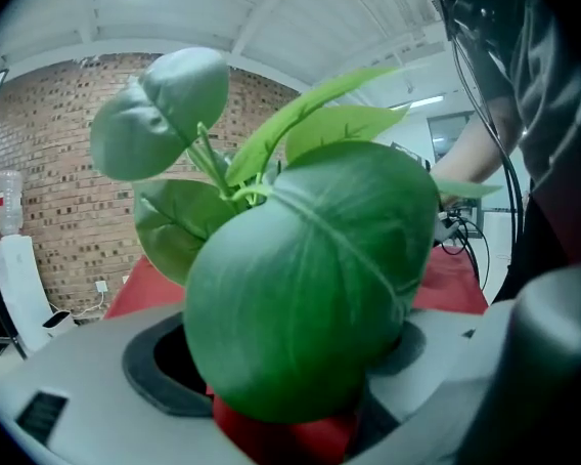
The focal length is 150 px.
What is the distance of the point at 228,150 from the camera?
4.666 feet

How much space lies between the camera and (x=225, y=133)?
4.508 ft

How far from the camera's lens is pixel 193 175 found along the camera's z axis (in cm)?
124.0

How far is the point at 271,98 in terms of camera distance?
65.75 inches

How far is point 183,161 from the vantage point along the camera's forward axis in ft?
3.805

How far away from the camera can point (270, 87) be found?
163.7 centimetres

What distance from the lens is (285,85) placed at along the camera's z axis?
1788 millimetres
